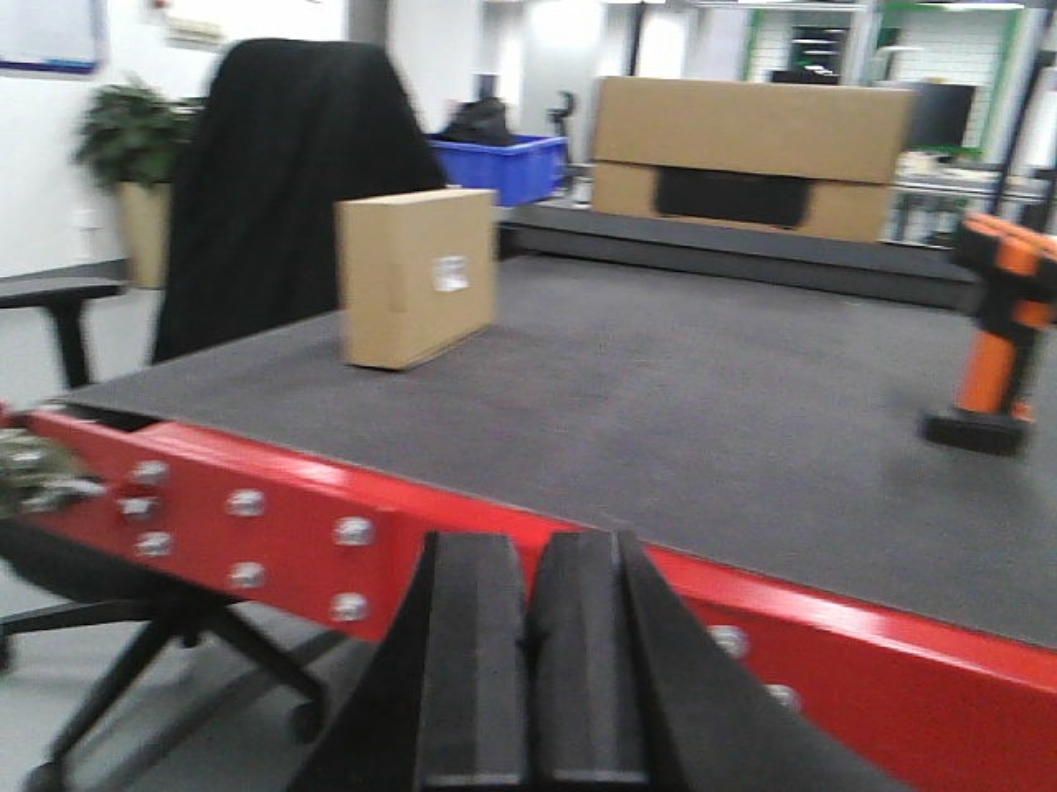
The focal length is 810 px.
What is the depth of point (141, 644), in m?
1.52
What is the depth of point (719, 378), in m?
0.76
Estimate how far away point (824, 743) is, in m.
0.07
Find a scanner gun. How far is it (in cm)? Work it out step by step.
Pixel: (1003, 339)
Opposite edges: (974, 451), (1015, 225)
Size in the image = sqrt((1015 - 974)**2 + (451 - 225)**2) = 230 px
Physical size ~ 17.1 cm
Distance from the camera = focal length * physical size / size in the image = 810 * 17.1 / 230 = 60.2 cm
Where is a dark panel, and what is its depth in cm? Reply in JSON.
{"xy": [732, 197], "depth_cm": 171.0}
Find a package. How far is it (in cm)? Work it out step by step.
Pixel: (417, 274)
Opposite edges: (418, 193), (418, 363)
Size in the image = 363 - 193 = 170 px
Physical size ~ 15.4 cm
Distance from the camera = focal length * physical size / size in the image = 810 * 15.4 / 170 = 73.4 cm
